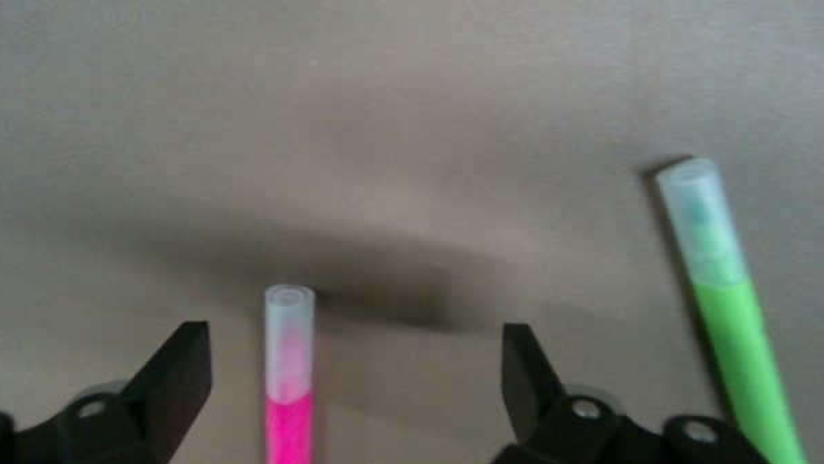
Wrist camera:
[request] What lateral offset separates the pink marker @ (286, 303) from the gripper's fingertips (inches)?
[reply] left 0.9 inches
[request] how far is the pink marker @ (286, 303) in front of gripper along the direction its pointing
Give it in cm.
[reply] 0.5 centimeters
